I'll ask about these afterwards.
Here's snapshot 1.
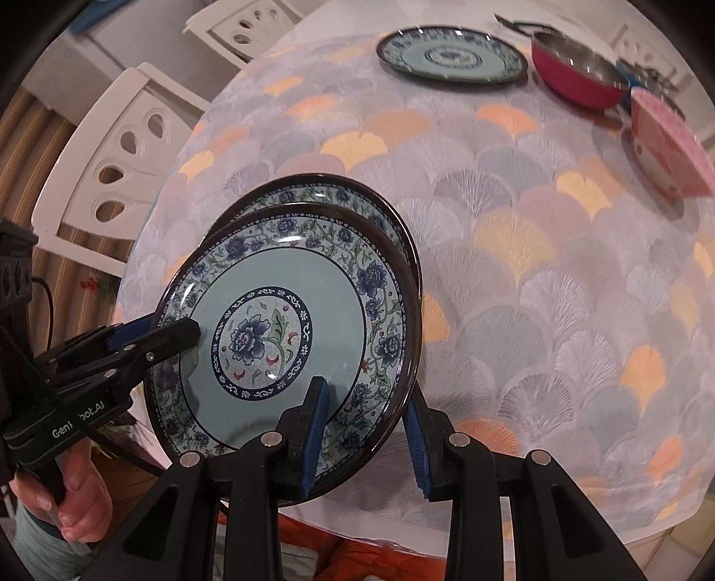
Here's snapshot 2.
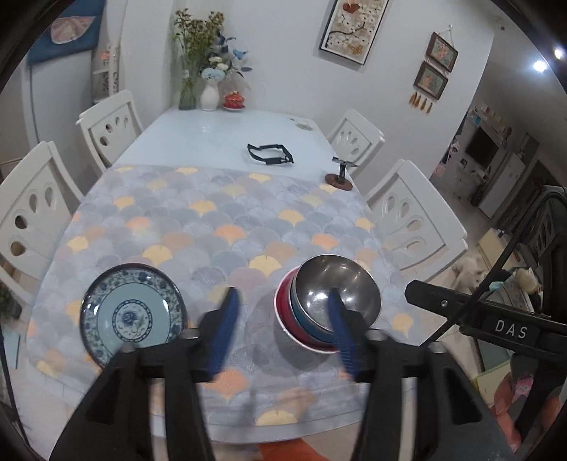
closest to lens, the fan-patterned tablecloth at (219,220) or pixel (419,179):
the fan-patterned tablecloth at (219,220)
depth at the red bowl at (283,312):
249 millimeters
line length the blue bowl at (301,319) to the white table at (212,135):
714 millimeters
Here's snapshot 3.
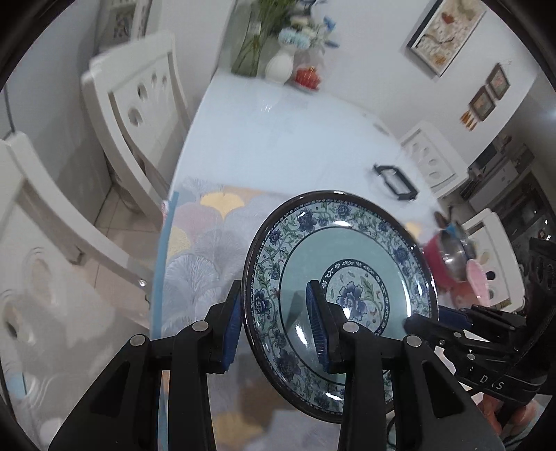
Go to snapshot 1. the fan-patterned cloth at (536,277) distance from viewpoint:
147 millimeters
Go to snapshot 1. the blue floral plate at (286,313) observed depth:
149 millimeters
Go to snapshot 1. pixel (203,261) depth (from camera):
168 millimeters
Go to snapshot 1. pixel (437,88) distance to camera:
192 millimeters
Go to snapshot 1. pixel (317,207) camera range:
152 millimeters
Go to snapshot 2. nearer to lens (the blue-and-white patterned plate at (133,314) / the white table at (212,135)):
the blue-and-white patterned plate
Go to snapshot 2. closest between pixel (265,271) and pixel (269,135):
pixel (265,271)
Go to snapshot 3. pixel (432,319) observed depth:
138 millimeters
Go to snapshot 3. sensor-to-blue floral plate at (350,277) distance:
150 millimeters
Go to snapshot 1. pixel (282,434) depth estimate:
77 millimeters
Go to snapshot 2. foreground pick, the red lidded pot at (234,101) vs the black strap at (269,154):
the black strap
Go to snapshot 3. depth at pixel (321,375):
104 millimeters
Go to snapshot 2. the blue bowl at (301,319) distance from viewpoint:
226 millimeters
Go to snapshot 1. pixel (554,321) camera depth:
139 millimeters
